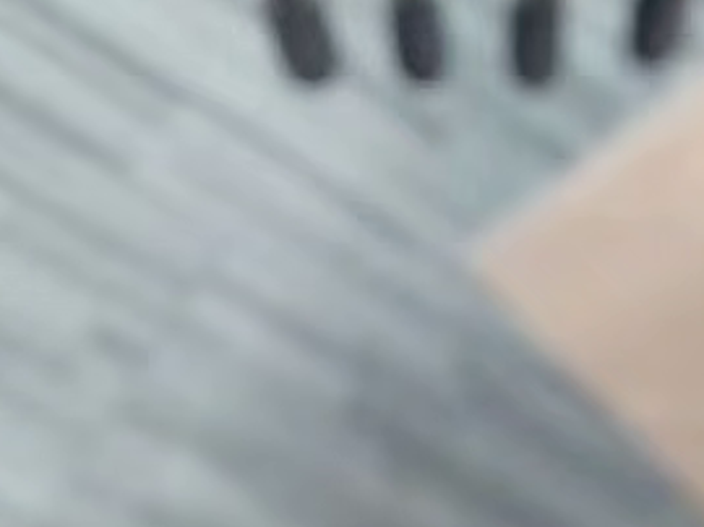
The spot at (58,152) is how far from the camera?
662 mm
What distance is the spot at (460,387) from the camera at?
658 mm
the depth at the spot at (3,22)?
694 mm
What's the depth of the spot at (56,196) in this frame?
647 mm
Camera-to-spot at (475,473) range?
630 mm
